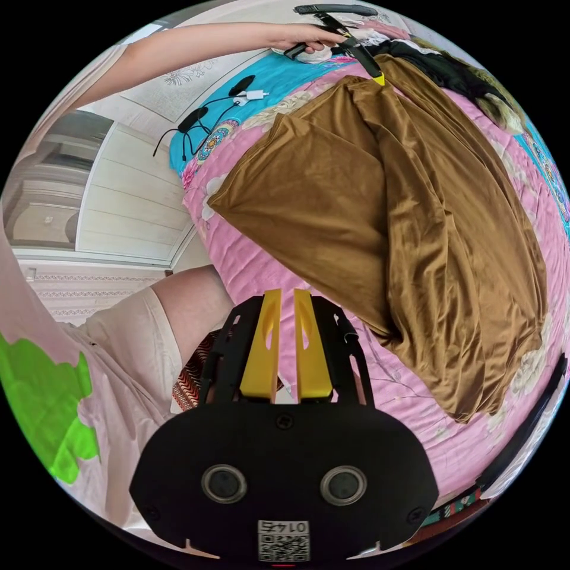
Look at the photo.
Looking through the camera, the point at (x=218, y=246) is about 13.2 in away.
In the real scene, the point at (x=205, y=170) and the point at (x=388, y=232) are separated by 17.9 in, point to point.
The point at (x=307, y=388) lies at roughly 2.3 in from the camera.
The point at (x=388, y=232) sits 6.6 in from the camera.
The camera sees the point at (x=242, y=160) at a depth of 10.8 in.
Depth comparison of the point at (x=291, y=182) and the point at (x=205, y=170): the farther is the point at (x=205, y=170).
